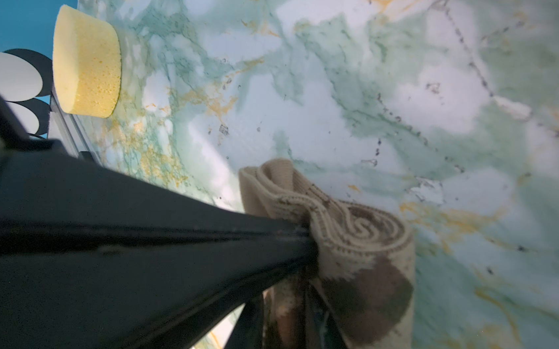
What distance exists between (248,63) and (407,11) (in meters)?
0.085

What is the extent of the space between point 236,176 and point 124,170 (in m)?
0.179

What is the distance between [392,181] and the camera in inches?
3.64

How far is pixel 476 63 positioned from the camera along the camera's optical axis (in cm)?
7.5

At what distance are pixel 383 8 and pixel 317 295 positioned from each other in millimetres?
111

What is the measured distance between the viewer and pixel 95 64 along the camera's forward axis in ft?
0.732

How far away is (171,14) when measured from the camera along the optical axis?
18.0 cm

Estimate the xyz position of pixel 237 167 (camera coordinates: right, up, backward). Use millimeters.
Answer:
(-27, 4, -145)

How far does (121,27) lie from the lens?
237 millimetres

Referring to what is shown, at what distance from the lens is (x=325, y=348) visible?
61 millimetres

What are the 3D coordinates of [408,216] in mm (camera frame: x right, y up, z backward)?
(53, -16, -90)

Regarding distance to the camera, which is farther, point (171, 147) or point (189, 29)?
point (171, 147)

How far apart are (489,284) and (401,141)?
5.6 cm

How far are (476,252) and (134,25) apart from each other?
0.999 ft

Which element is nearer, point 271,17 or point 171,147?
point 271,17

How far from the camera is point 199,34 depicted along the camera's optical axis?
161 mm

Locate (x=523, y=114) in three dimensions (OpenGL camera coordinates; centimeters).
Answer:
(7.8, 1.8, -6.9)

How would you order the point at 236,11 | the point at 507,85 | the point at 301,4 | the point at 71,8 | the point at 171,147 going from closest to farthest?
the point at 507,85 < the point at 301,4 < the point at 236,11 < the point at 171,147 < the point at 71,8

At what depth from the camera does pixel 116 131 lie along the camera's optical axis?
0.847 feet

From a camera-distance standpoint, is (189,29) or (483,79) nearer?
(483,79)

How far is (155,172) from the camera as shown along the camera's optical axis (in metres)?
0.211

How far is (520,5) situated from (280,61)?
0.093 metres

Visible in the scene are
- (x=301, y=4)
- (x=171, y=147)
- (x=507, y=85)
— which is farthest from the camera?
(x=171, y=147)
